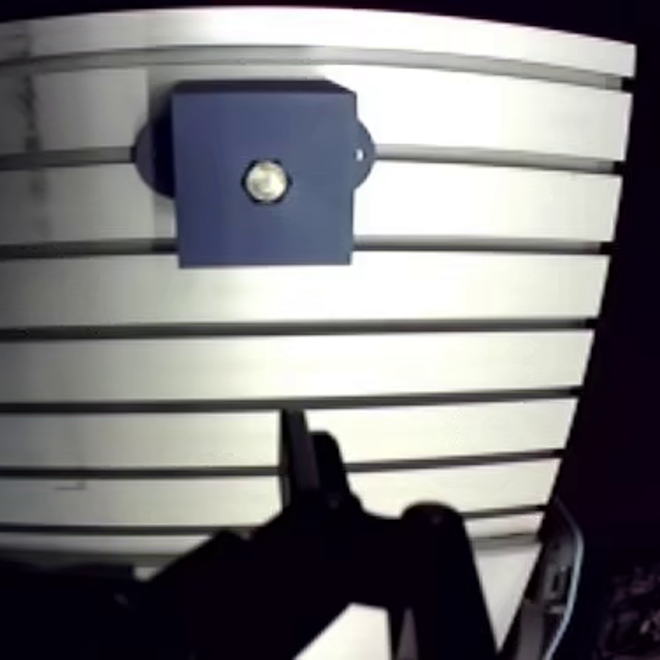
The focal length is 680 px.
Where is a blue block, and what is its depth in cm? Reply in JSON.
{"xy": [246, 121], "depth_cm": 25.6}
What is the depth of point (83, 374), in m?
0.386
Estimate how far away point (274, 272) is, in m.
0.360
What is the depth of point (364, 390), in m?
0.394
